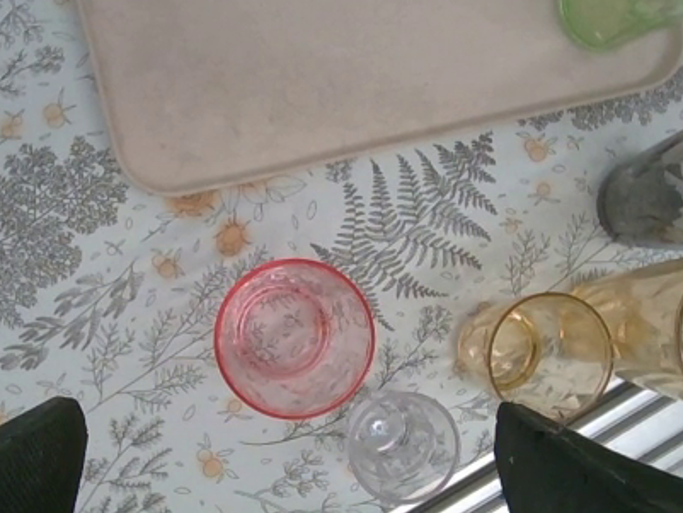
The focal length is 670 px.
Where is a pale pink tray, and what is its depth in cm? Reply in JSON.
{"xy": [263, 48], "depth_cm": 42.3}
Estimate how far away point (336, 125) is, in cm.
42.9
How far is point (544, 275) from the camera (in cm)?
44.8
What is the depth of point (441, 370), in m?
0.45
